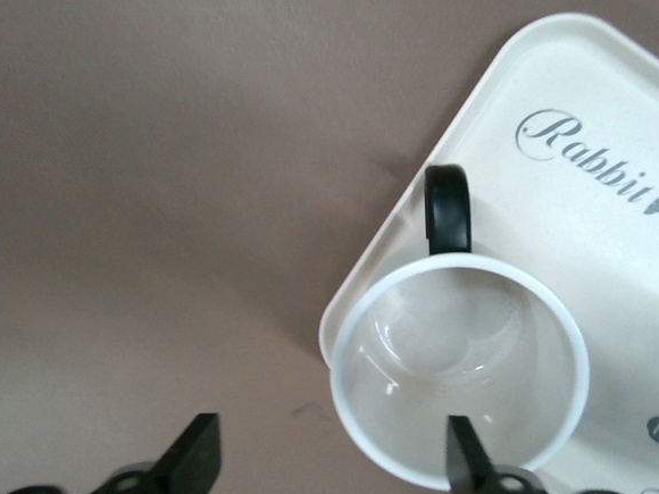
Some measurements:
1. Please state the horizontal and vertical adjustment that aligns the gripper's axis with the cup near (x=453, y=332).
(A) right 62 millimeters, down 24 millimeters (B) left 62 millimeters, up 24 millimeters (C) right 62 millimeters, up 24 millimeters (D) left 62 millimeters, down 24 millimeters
C
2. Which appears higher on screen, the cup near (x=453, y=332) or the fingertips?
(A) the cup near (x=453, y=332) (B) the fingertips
A
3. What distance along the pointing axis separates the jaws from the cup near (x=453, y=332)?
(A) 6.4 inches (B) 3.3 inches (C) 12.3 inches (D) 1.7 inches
B
